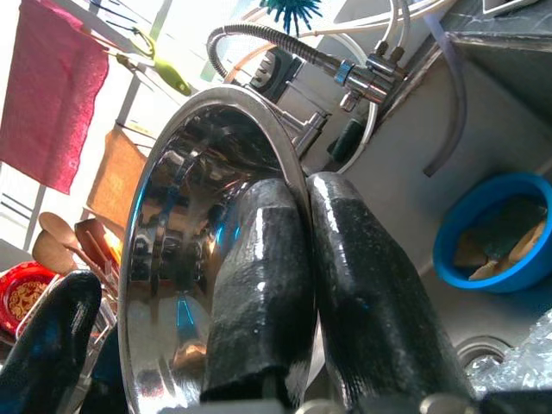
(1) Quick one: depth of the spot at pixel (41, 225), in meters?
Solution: 0.644m.
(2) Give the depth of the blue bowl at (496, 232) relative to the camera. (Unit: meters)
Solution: 0.417m.
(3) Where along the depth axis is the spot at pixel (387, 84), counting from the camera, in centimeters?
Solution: 29.3cm.
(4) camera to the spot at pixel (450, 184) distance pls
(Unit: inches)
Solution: 18.4in.
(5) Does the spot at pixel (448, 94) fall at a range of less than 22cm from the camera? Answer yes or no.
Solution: No.
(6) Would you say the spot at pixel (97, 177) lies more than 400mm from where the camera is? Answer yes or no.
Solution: Yes.
